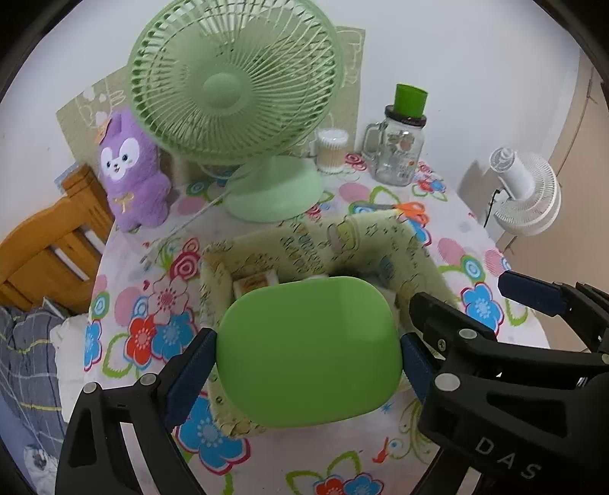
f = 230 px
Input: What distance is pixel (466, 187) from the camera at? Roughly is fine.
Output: 67 centimeters
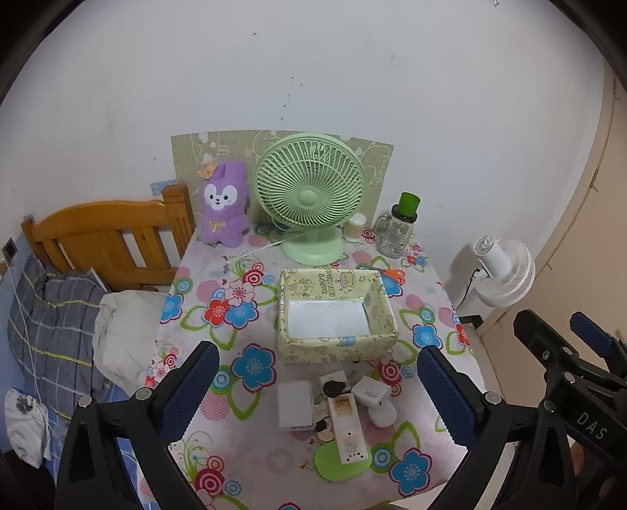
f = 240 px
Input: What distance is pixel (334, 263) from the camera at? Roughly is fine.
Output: 62 centimeters
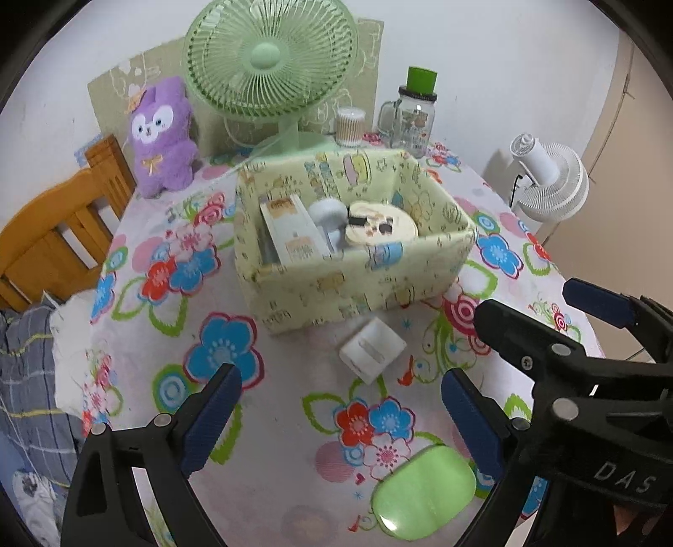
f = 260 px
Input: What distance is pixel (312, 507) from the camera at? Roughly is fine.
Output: 16 centimeters
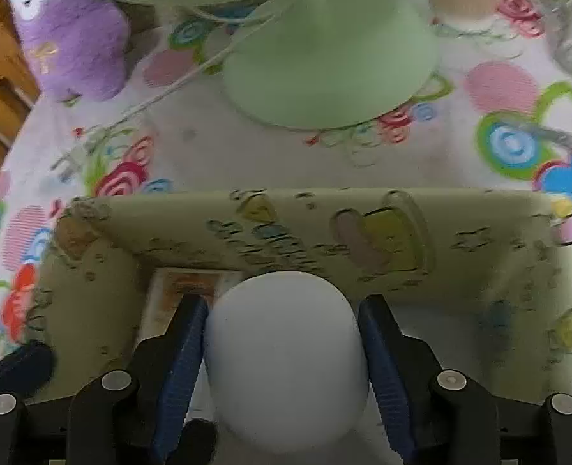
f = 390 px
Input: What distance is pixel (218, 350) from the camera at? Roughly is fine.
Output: 11 centimeters
